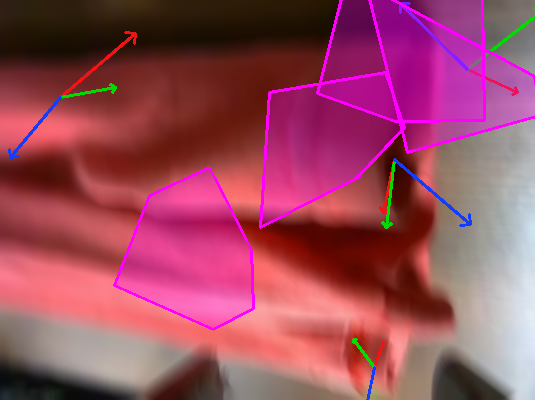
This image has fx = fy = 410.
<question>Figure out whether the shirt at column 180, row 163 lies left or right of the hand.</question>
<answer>Left</answer>
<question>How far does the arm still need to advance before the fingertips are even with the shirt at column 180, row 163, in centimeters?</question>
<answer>About 1.9 cm</answer>
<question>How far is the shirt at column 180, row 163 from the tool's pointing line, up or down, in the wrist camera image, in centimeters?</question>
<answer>4.5 cm up</answer>
